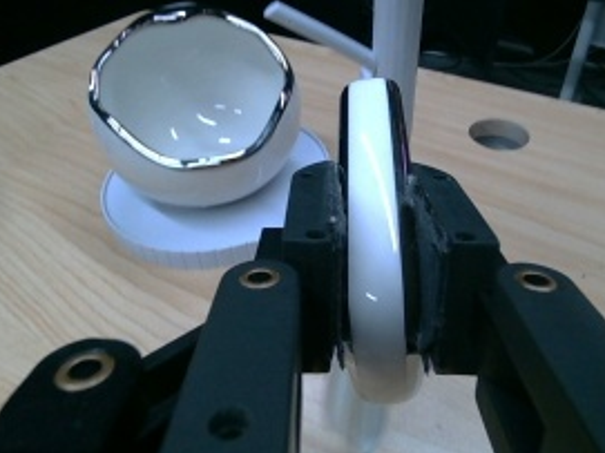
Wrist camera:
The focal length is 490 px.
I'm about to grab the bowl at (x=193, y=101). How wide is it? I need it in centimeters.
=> 13.2 cm
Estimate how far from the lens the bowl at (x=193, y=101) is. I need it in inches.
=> 14.2 in
